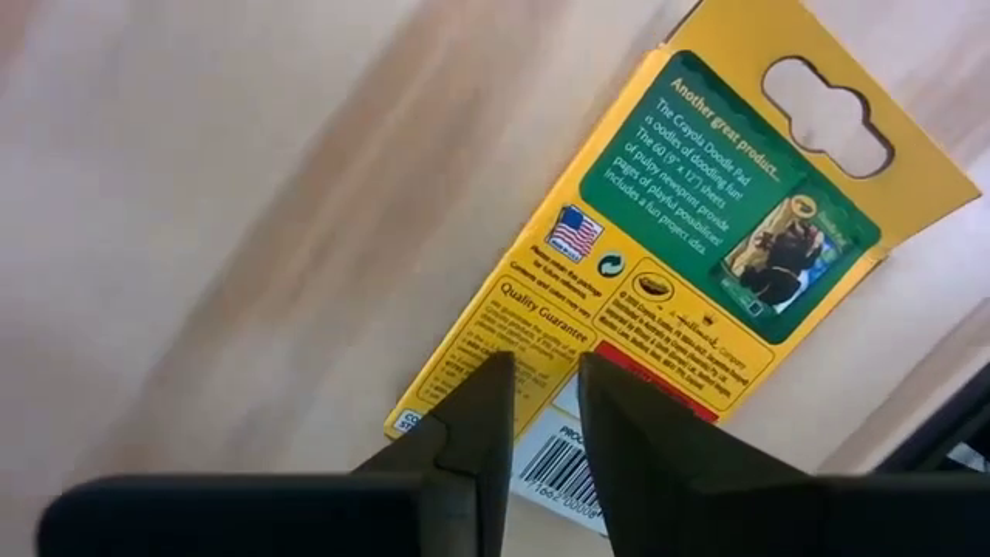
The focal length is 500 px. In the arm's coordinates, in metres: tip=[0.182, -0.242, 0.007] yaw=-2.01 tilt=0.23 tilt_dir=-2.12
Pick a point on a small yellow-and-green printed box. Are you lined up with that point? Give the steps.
Small yellow-and-green printed box: pixel (681, 279)
Spot straight below the gripper: (507, 307)
Error right in the picture ~ 0.033 m
Error up in the picture ~ 0.017 m
Picture right, in the arm's axes = (cos(yaw), sin(yaw)) = (cos(-2.01), sin(-2.01)) = (-0.425, -0.905)
Picture up, in the arm's axes = (-sin(yaw), cos(yaw)) = (0.905, -0.425)
Move = error right * picture right + error up * picture up = 0.033 * (-0.425, -0.905) + 0.017 * (0.905, -0.425) = (0.001, -0.037) m
New position = tip + move = (0.182, -0.242) + (0.001, -0.037) = (0.183, -0.279) m
Distance to move = sqrt(0.001**2 + (-0.037)**2) = 0.037 m
Lined up (within 0.02 m)? 0.037 >= 0.02, so no
